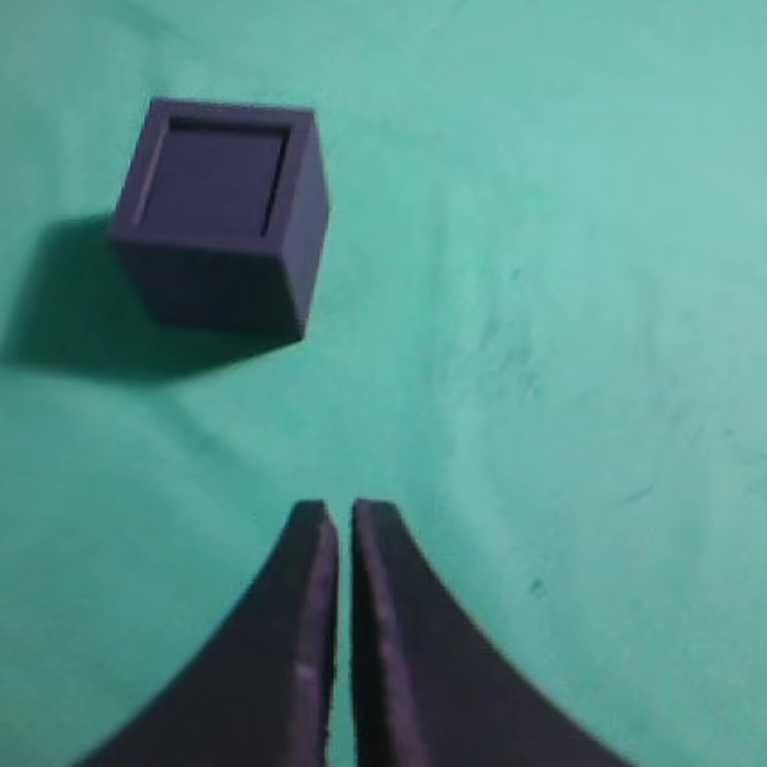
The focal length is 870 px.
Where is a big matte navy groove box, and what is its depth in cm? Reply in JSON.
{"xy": [222, 236], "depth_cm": 37.6}
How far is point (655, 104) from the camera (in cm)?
49.4
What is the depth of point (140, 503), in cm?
40.6
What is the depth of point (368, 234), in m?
0.467
